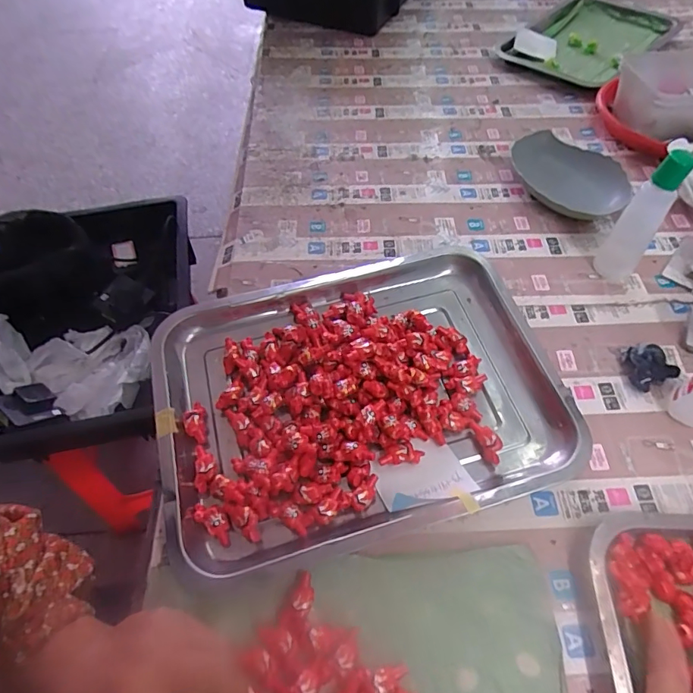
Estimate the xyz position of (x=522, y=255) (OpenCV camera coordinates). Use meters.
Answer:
(0.202, -0.104, 0.536)

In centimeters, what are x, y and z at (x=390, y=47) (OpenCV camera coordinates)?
(7.6, -52.2, 81.3)

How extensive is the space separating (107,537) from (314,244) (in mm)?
885

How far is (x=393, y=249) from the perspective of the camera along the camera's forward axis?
0.551 metres

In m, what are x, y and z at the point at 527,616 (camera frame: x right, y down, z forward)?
(0.133, 0.198, 0.349)

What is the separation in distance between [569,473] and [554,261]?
0.827 ft

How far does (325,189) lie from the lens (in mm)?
604

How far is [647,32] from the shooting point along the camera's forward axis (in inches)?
31.23

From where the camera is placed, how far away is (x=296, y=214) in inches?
22.91

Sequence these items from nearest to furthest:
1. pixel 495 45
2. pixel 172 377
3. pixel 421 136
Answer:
pixel 172 377 → pixel 421 136 → pixel 495 45

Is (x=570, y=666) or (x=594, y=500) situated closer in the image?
(x=570, y=666)

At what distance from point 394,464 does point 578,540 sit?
156 millimetres

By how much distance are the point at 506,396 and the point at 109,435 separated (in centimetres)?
52.6

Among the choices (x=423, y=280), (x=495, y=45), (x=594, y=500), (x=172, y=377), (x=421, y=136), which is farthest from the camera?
(x=495, y=45)

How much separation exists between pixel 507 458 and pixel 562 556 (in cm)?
8.3

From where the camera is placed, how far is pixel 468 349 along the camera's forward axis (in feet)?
1.496

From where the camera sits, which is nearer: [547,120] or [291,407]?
[291,407]

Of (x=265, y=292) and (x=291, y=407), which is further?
(x=265, y=292)

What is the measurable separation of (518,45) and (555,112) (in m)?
0.176

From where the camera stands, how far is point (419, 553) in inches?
14.70

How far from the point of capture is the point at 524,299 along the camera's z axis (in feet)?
1.629

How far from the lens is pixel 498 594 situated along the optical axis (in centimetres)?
35.6

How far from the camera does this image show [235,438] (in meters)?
0.422
